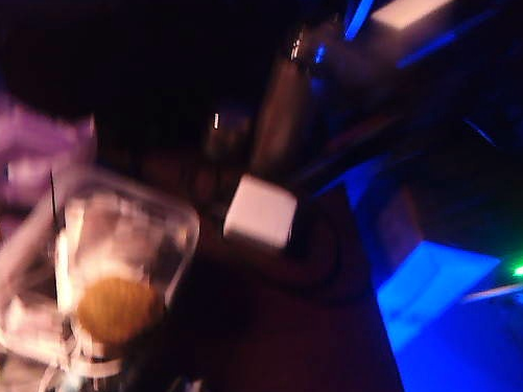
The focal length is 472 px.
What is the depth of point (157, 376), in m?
0.466
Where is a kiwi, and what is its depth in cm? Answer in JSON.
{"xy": [116, 307], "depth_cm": 36.6}
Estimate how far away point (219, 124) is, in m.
0.613
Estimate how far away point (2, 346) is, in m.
0.390
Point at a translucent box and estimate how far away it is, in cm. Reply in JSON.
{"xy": [168, 219], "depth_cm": 45.3}
